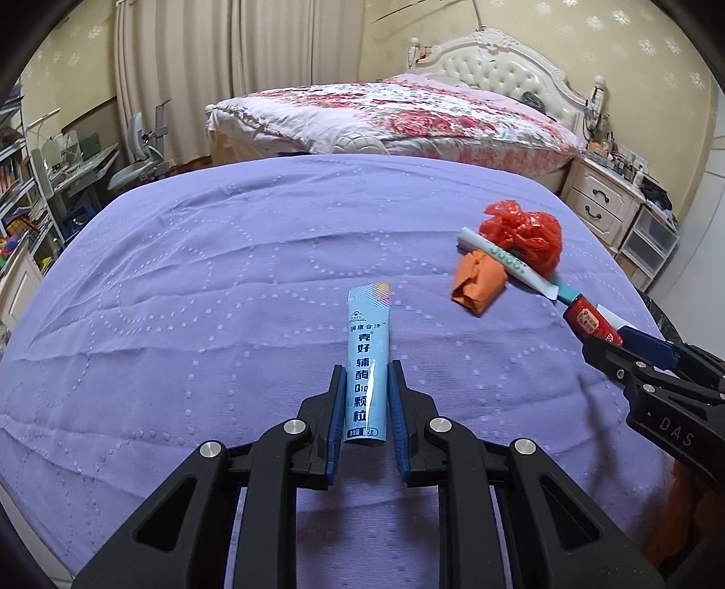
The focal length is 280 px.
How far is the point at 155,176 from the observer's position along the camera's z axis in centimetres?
144.7

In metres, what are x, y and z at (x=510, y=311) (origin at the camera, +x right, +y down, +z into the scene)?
(0.100, 0.005, 0.175)

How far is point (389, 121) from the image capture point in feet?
1.72

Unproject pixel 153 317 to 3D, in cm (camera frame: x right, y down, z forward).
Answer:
(-15.4, 0.9, 15.7)

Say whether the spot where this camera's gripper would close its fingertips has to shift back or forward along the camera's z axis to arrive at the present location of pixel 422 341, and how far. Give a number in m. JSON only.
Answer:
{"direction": "forward", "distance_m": 0.027}

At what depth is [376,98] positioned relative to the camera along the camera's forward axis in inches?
34.02

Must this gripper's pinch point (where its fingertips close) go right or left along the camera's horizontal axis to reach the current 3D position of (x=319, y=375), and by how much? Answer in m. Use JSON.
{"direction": "left", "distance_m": 0.024}

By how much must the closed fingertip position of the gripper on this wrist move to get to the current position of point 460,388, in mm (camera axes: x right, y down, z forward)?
(50, 10, 7)

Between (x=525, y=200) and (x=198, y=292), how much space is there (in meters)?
0.38

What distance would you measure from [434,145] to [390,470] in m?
0.66

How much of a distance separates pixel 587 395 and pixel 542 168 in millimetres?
1317

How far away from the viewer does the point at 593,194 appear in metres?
1.17

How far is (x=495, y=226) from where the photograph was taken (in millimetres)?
210

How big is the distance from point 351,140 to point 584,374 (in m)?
0.46

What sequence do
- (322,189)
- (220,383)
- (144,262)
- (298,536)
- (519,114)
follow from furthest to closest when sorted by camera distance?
1. (519,114)
2. (322,189)
3. (144,262)
4. (220,383)
5. (298,536)

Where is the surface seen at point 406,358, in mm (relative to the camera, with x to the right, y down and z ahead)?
(22, 29, 149)

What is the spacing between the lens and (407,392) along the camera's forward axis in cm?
9.5

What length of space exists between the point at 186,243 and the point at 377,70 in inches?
133.52

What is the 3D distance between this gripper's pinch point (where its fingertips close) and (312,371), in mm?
30

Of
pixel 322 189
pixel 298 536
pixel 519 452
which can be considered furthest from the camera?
pixel 322 189

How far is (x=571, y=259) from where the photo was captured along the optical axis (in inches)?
8.80

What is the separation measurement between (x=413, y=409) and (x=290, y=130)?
2.185 feet

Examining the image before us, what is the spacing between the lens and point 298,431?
0.07 metres

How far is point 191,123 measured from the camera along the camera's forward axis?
1.73 meters

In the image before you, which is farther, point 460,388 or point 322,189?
point 322,189

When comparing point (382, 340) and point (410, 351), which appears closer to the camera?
point (382, 340)

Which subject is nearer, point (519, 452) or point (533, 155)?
point (519, 452)
